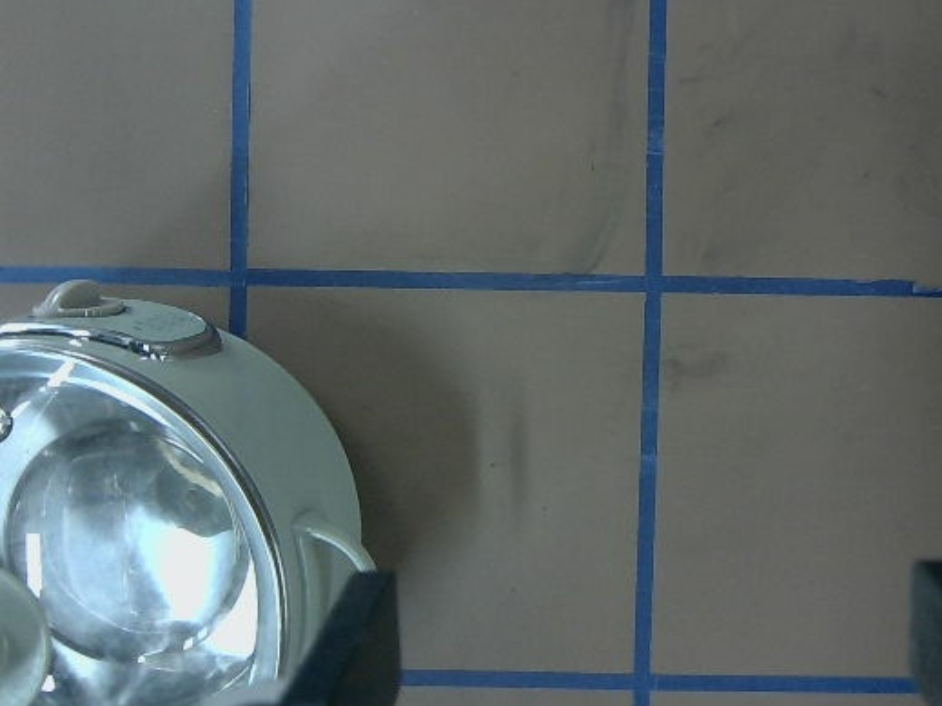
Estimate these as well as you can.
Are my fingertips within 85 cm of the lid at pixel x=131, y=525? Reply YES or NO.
YES
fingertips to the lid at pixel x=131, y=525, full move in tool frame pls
25.6 cm to the left, 10.4 cm down, 28.1 cm forward
